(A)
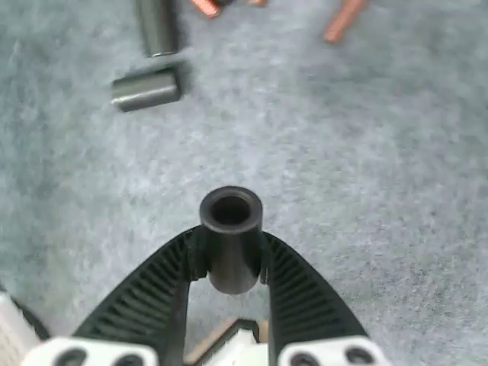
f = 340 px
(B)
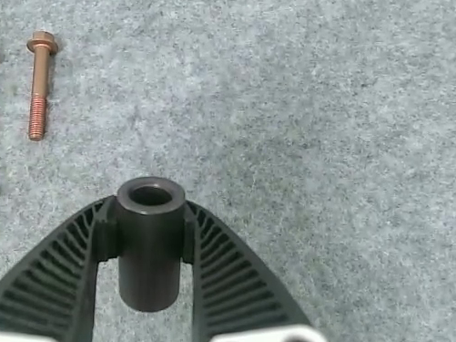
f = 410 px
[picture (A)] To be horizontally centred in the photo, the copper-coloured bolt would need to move left.
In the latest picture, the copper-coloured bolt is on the left.
